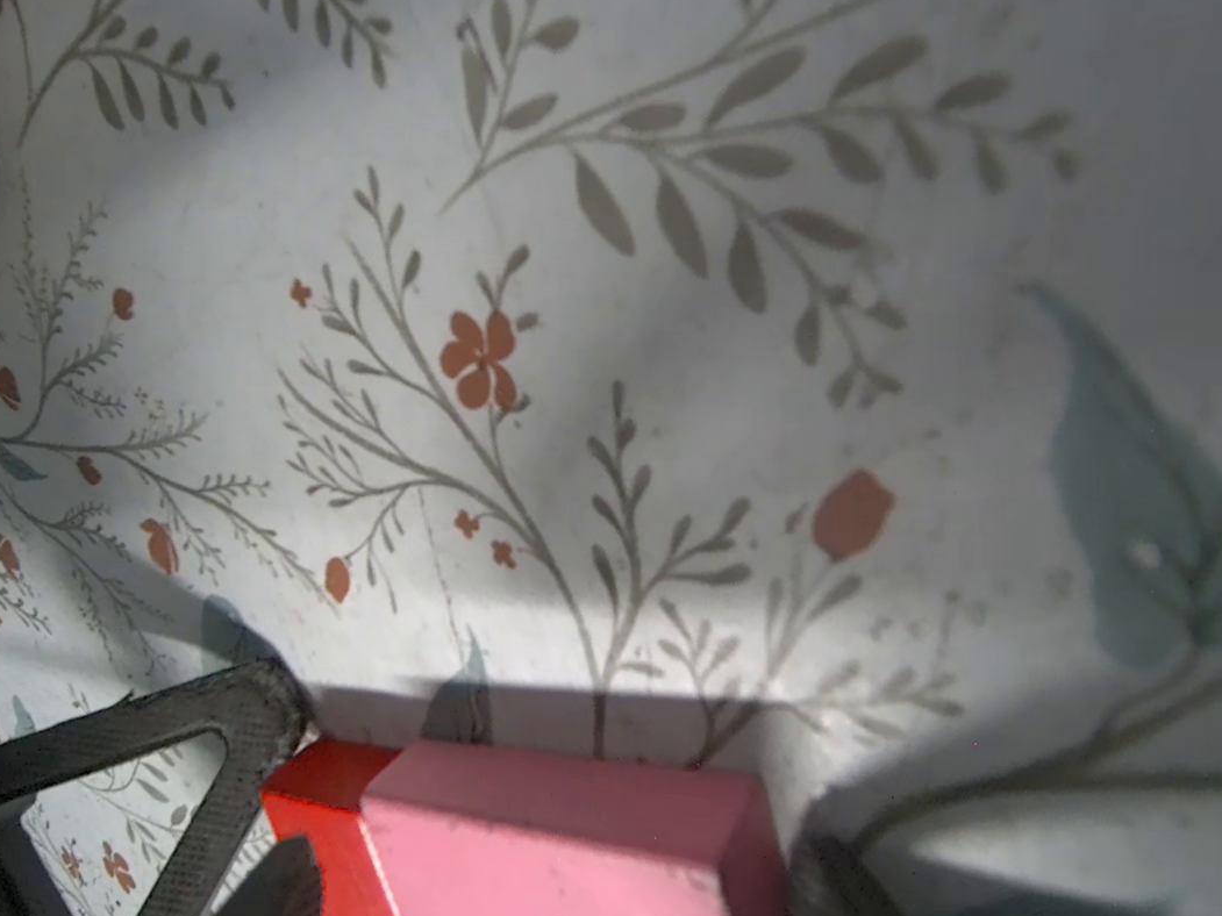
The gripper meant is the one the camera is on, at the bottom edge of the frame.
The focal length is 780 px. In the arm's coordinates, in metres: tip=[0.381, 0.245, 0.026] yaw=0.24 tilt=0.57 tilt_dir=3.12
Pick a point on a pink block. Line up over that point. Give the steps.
Pink block: at (587, 881)
Where the gripper would land: (578, 871)
Gap right in the image ≈ 0.002 m
Gap up in the image ≈ 0.000 m
Image right, in the arm's axes = (cos(yaw), sin(yaw)) = (cos(0.24), sin(0.24)) = (0.971, 0.238)
Image up, in the arm's axes = (-sin(yaw), cos(yaw)) = (-0.238, 0.971)
Move = gap right × image right + gap up × image up = 0.002 × (0.971, 0.238) + 0.000 × (-0.238, 0.971) = (0.002, 0.000) m
Goal = tip + move = (0.381, 0.245) + (0.002, 0.000) = (0.383, 0.245) m
Distance to move = √(0.002² + 0.000²) = 0.002 m
Lined up already (within 0.02 m)? 0.002 < 0.02, so yes
